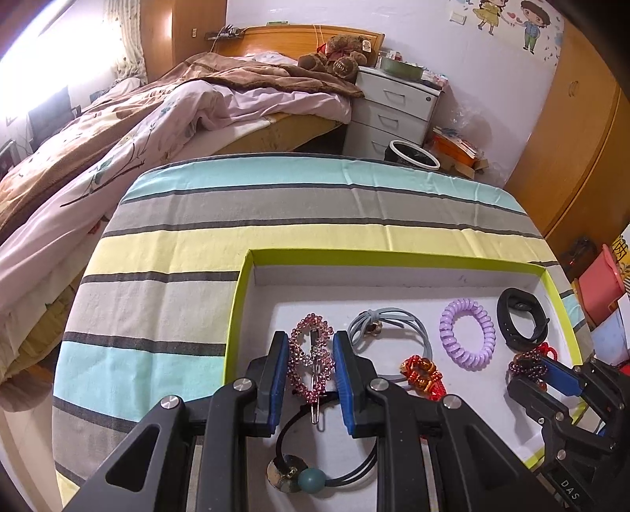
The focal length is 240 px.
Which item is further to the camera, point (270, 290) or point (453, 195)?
point (453, 195)

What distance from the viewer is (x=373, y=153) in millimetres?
1122

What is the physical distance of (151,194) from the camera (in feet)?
0.655

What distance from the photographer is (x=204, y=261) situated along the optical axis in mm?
161

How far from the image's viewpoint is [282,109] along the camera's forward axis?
2.235 ft

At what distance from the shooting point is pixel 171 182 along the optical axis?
0.211 meters

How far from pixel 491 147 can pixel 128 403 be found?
1.775 meters

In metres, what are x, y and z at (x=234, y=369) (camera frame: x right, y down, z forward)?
(-0.035, 0.042, 0.099)

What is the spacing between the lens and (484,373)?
0.128m

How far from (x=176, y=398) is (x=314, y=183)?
21.3 cm

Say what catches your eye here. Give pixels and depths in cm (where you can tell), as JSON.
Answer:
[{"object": "purple coil band", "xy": [467, 335]}, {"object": "grey hair tie", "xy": [390, 327]}, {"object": "pink rhinestone hair clip", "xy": [311, 355], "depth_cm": 12.6}, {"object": "red knotted charm", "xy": [423, 376], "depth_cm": 11.7}, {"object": "black wristband", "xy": [522, 319]}, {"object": "black hair tie", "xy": [315, 473]}]

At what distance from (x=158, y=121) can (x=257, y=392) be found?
560 mm

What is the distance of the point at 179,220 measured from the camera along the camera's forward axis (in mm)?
181

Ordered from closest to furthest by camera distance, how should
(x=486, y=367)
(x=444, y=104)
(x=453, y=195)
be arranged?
(x=486, y=367) < (x=453, y=195) < (x=444, y=104)

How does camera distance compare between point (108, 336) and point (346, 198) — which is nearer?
point (108, 336)

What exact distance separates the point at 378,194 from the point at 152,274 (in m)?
0.217

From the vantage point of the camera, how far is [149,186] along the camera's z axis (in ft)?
0.675

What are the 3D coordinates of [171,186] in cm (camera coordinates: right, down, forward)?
(-14.6, -9.2, 20.7)
